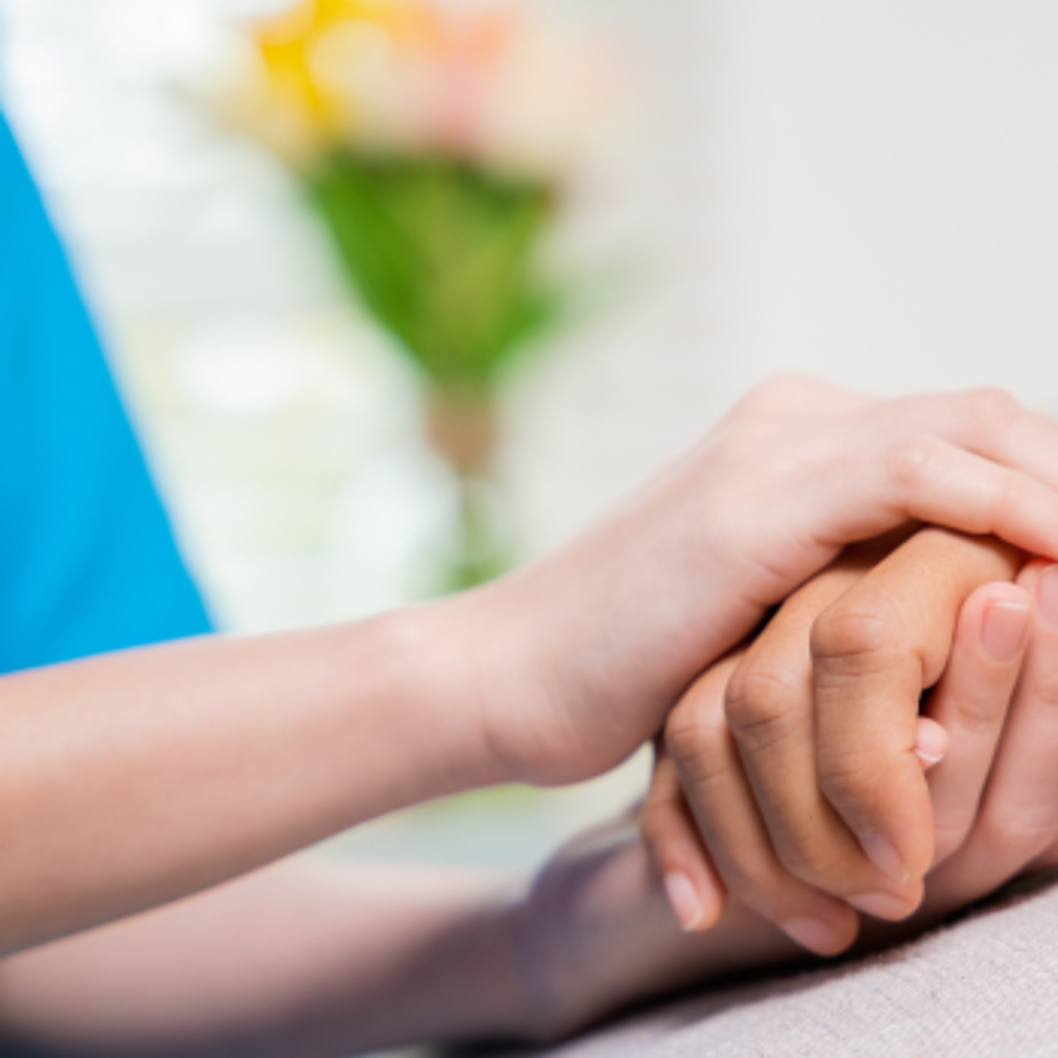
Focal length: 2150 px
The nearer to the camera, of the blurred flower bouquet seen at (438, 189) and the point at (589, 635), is the point at (589, 635).
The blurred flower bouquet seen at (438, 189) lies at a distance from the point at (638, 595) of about 86.1 centimetres.
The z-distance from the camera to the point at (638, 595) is 54.0 centimetres.
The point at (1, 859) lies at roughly 49.9 centimetres from the camera.
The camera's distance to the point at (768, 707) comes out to 50.8 centimetres.
